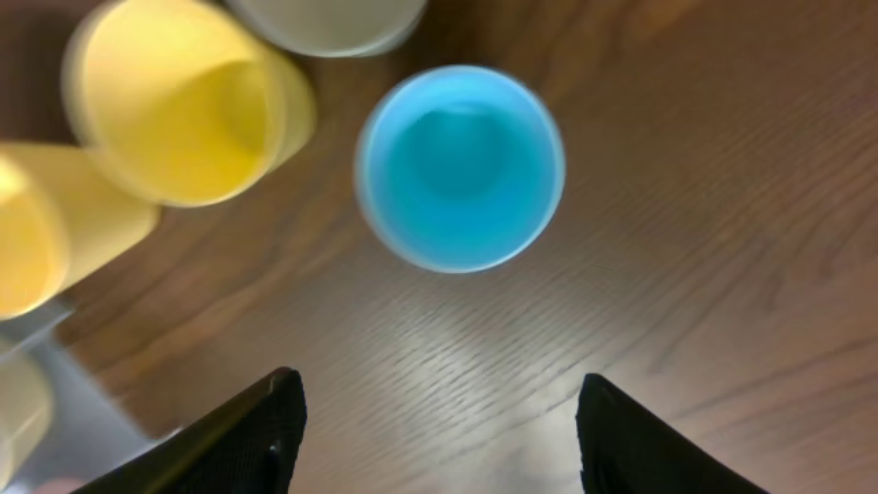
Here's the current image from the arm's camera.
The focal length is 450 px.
[request] open gripper how much for the blue bowl in cm? Roughly is fine. Spell it out.
[reply] eight centimetres
[request] how far away is the blue bowl from the camera in this shot
Measure in cm. Roughly is fine. Spell it out.
[reply] twenty-five centimetres
